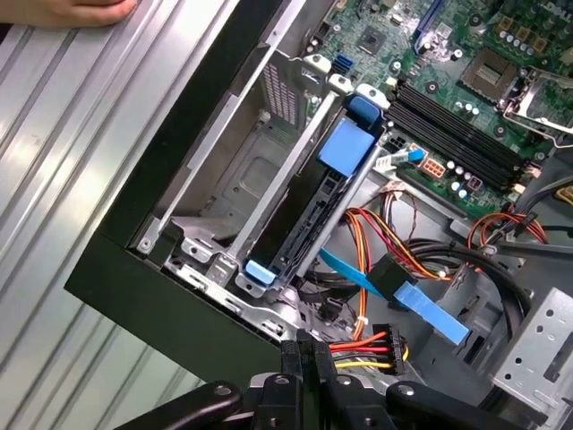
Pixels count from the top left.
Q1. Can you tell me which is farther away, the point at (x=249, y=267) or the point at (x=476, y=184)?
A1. The point at (x=476, y=184).

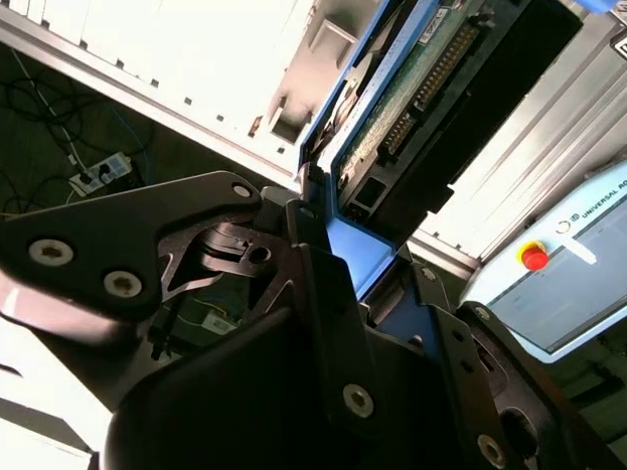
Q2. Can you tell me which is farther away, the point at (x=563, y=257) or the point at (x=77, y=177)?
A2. The point at (x=77, y=177).

